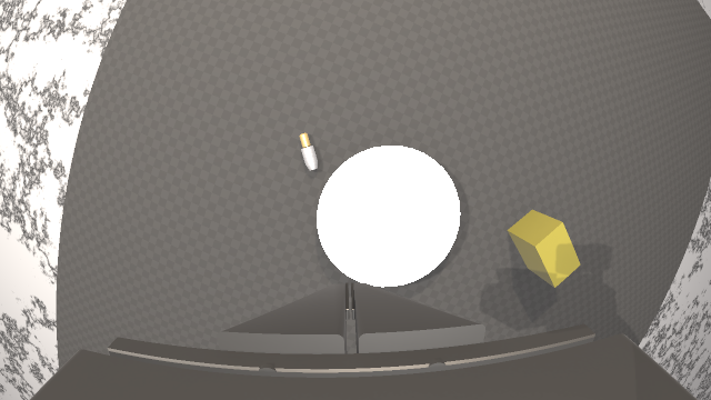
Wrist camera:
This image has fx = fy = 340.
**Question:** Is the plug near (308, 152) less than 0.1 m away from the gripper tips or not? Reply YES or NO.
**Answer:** NO

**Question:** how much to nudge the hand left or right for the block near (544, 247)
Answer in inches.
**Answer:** My estimate is 8 in to the right.

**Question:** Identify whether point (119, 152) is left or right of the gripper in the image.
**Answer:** Left, as far as I can tell.

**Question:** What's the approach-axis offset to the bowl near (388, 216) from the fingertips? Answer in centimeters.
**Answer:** 23 cm or so.

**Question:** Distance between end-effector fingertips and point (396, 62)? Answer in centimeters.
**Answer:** Roughly 27 cm.

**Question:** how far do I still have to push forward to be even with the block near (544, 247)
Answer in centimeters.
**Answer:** Still 18 cm.

